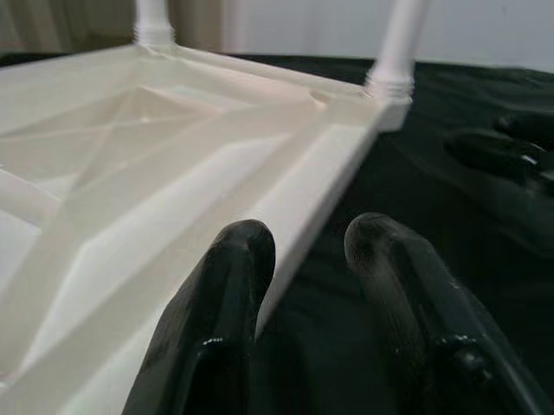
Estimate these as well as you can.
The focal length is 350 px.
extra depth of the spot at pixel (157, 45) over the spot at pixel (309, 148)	18 centimeters
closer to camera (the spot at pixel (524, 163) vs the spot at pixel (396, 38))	the spot at pixel (524, 163)
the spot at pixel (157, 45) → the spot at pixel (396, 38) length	30 centimeters
